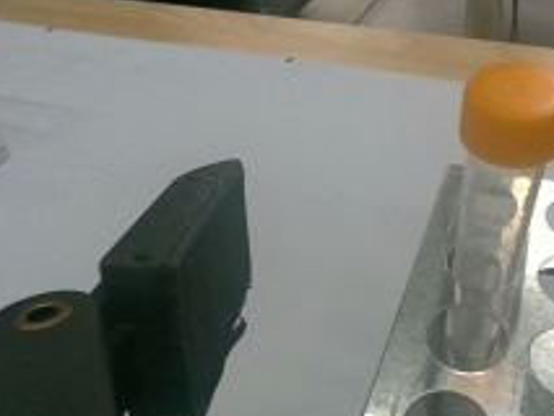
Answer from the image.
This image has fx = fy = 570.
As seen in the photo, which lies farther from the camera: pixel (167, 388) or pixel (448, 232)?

Pixel (448, 232)

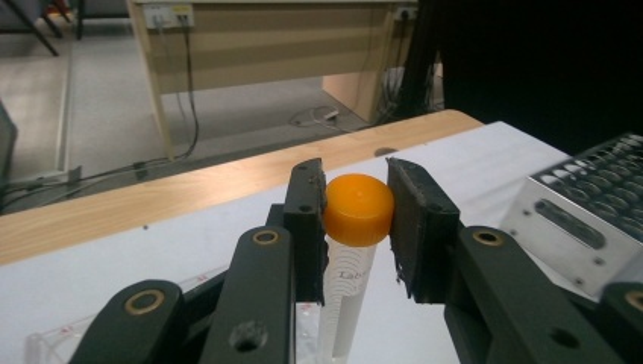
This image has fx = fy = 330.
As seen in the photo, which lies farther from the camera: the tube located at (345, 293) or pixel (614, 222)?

Pixel (614, 222)

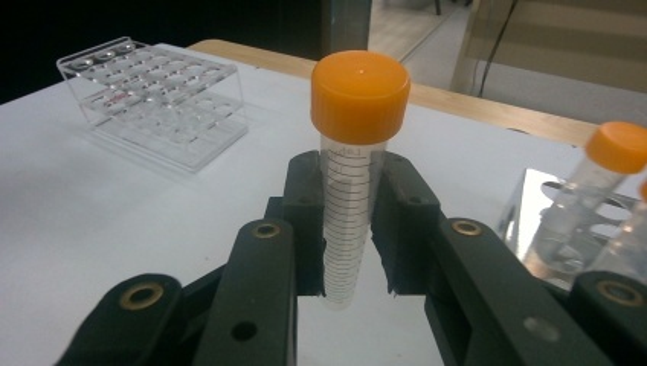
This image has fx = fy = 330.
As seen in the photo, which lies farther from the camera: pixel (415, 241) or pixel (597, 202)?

Pixel (597, 202)

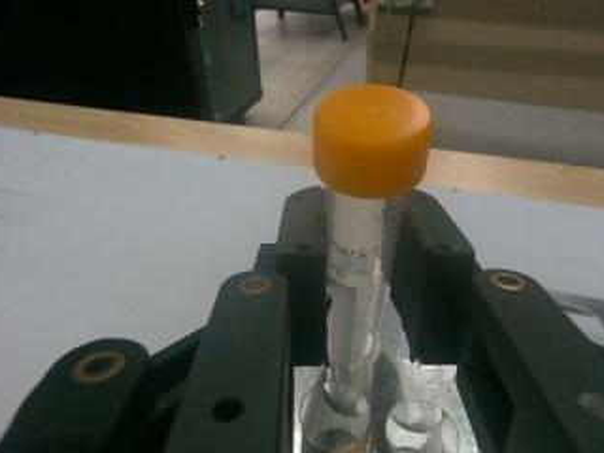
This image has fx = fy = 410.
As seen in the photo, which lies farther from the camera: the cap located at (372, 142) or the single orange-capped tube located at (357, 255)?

The single orange-capped tube

